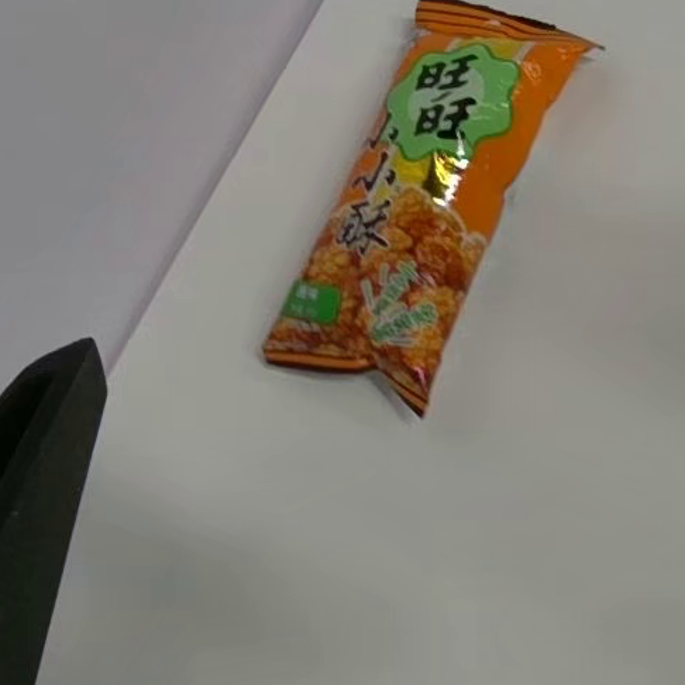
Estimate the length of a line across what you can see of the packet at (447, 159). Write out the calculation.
Actual size ~ 20.6 cm
Endpoints: (352, 371), (512, 15)
Apparent size = sqrt((512 - 352)**2 + (371 - 15)**2) = 390 px
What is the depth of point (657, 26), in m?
0.466
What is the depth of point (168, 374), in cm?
50.4
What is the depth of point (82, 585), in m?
0.481
